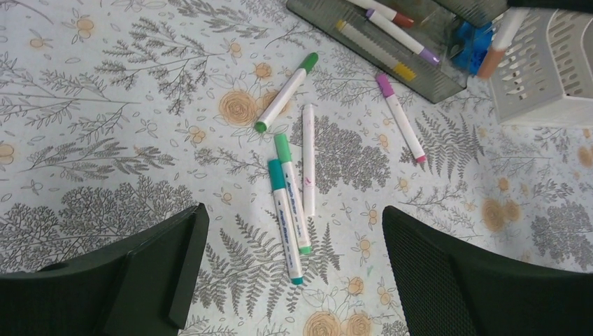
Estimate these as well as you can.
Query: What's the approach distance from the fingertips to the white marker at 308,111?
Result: Approx. 18.2 centimetres
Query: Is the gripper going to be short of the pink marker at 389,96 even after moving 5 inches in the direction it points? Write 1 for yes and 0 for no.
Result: 1
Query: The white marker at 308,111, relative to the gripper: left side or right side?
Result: Right
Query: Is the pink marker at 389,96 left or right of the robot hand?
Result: Right
